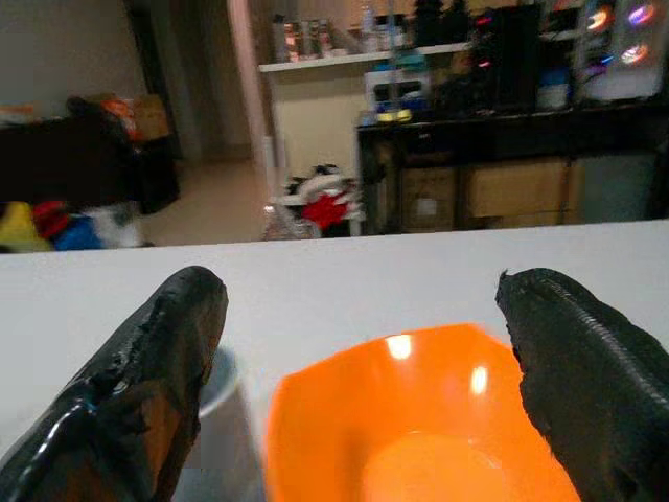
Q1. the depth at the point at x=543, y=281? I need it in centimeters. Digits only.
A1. 8.1

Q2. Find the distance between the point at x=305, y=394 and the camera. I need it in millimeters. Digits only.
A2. 280

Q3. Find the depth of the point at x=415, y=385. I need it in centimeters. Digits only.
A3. 29.8

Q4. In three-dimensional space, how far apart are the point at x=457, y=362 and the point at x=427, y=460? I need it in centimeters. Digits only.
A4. 6.6

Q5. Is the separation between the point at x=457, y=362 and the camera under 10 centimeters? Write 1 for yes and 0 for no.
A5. 0

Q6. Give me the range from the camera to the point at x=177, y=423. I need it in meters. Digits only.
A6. 0.072

